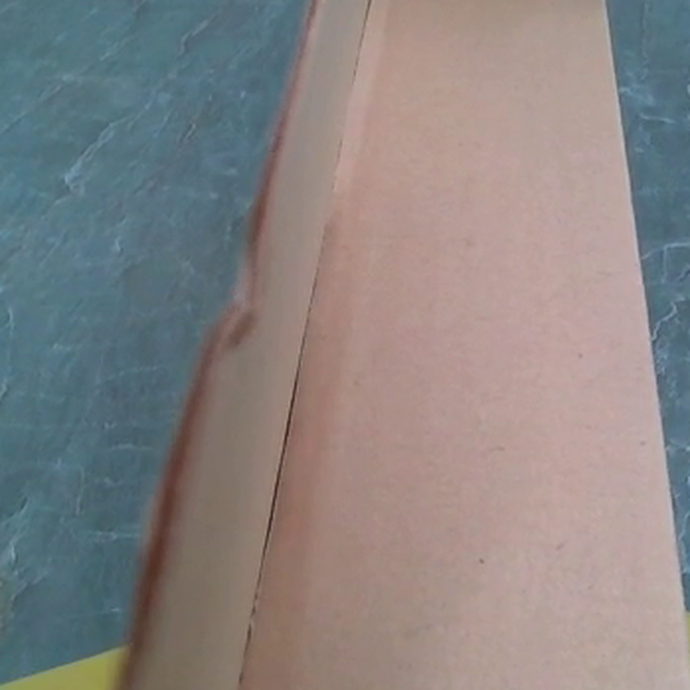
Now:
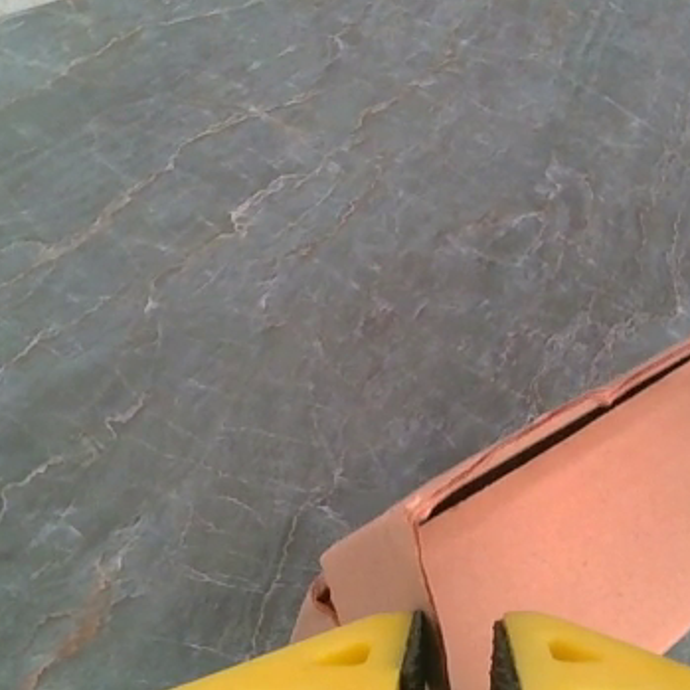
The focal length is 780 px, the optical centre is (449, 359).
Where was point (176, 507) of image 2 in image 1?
[65, 475]
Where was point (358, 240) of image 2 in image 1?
[207, 152]
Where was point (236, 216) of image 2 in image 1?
[70, 178]
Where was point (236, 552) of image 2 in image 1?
[141, 498]
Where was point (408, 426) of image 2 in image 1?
hidden
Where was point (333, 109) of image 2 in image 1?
[151, 47]
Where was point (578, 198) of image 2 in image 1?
hidden
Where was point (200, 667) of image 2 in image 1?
[127, 630]
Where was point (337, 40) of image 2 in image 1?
out of view
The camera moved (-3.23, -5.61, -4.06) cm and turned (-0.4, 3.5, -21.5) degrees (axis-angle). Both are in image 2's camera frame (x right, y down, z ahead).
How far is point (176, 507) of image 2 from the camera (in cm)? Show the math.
In image 1: (65, 475)
Lens distortion: small
Without the rotation = (65, 475) rotated by (0.4, -3.5, 21.5) degrees = (-11, 311)
Shift in y = 311 - 507 = -196 px
Pixels from centre = 311 - 359 = -48 px
Depth = (focal length · move down - pixels from centre · move ahead) / shift = (780 · (-5.61) - (-48) · (-4.06)) / (-196) = (-4375.8 - 194.88) / (-196) = -4570.68 / (-196) = 23.3 cm
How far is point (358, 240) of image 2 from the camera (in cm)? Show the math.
In image 1: (207, 152)
Lens distortion: small
Without the rotation = (207, 152) rotated by (0.4, -3.5, 21.5) degrees = (251, 58)
Shift in y = 58 - 240 = -182 px
Pixels from centre = 58 - 359 = -301 px
Depth = (focal length · move down - pixels from centre · move ahead) / shift = (780 · (-5.61) - (-301) · (-4.06)) / (-182) = (-4375.8 - 1222.06) / (-182) = -5597.86 / (-182) = 30.8 cm
